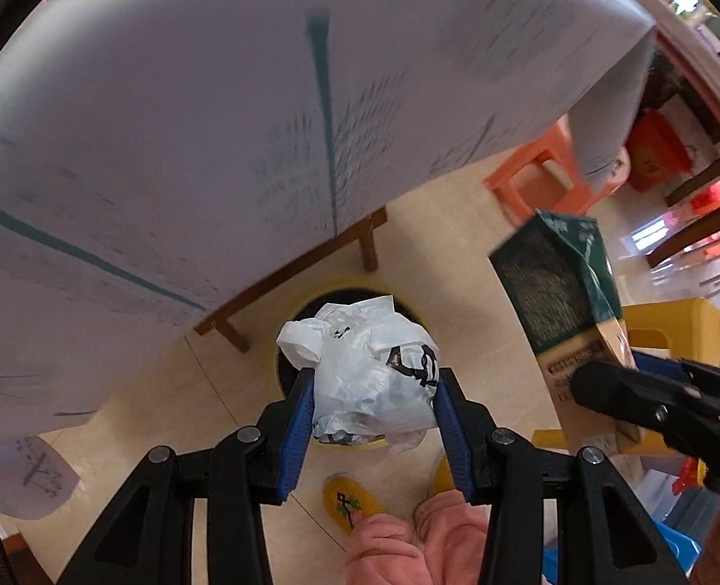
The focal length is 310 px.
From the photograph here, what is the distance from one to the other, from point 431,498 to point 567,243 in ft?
2.126

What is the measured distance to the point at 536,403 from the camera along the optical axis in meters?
0.657

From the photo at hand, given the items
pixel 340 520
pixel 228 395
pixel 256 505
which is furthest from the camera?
pixel 228 395

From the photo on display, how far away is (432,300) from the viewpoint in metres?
0.697

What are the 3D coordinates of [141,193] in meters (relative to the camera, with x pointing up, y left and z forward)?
(0.026, 0.058, 0.065)

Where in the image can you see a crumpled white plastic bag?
(367, 366)

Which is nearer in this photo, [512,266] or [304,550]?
[512,266]

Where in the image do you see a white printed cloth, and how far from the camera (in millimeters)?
[220,133], 67 millimeters

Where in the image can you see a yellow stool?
(676, 320)

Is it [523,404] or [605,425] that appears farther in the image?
[523,404]

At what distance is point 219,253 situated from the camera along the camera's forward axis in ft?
0.378

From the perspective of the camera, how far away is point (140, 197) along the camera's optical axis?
6.5 cm

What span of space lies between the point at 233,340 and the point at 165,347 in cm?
45.5

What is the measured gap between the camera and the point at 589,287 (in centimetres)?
9.5

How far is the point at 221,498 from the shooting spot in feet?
0.170

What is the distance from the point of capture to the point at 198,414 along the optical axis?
601mm

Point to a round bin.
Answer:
(291, 310)

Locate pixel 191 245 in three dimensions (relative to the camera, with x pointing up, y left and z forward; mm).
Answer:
(17, 60, 99)

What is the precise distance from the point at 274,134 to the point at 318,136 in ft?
0.055

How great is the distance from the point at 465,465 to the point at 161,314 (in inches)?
5.36

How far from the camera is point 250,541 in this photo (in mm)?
42
